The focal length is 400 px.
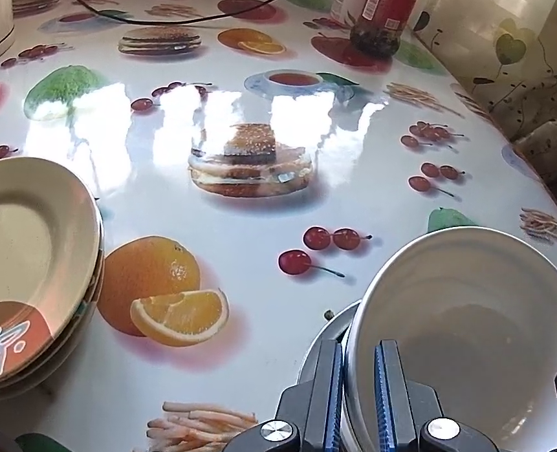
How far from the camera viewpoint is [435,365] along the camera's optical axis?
0.470 feet

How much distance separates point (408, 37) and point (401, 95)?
0.208 meters

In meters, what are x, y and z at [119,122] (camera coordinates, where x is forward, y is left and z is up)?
(0.303, 0.134, 0.085)

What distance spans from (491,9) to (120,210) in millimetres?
583

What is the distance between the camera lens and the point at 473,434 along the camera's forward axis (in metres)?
0.067

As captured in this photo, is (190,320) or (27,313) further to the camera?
(190,320)

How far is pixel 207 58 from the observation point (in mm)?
388

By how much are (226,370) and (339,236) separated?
4.71 inches

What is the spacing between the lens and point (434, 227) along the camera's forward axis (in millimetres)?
288

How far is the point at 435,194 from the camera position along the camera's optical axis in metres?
0.312

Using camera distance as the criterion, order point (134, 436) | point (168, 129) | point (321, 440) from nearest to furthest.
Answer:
point (321, 440) → point (134, 436) → point (168, 129)

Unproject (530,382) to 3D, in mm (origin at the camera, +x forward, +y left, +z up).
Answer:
(135, -106, -67)

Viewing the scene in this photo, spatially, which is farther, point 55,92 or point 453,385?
point 55,92

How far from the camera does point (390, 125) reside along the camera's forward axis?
36.7cm

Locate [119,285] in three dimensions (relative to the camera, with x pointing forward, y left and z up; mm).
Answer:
(217, 94, -33)

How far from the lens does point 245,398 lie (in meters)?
0.190

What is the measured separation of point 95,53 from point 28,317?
0.310 m

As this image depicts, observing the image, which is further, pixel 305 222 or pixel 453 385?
pixel 305 222

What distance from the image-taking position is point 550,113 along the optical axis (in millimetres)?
541

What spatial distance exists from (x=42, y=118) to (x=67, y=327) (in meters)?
0.215

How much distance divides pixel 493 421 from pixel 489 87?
0.586 m

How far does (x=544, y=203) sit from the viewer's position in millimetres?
338

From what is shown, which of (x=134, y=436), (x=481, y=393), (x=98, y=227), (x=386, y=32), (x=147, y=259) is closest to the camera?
(x=481, y=393)
